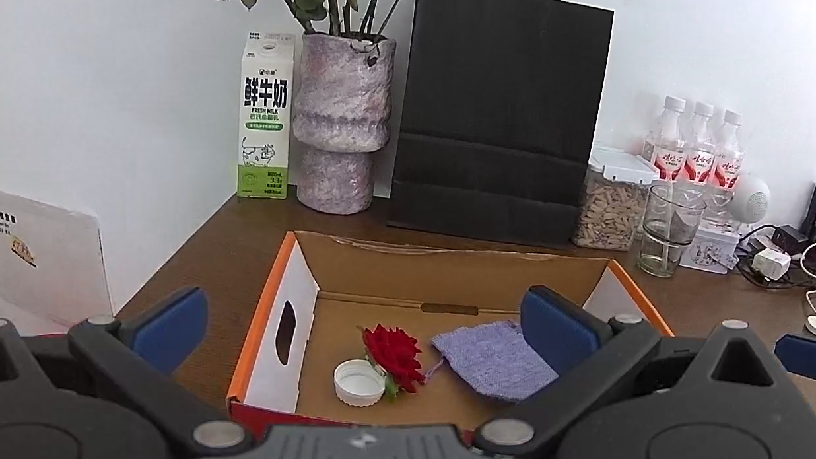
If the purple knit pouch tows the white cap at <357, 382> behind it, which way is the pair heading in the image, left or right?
Right.
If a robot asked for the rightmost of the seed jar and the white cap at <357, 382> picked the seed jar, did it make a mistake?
No.
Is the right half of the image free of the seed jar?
No.
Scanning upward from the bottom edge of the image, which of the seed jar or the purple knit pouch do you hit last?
The seed jar.
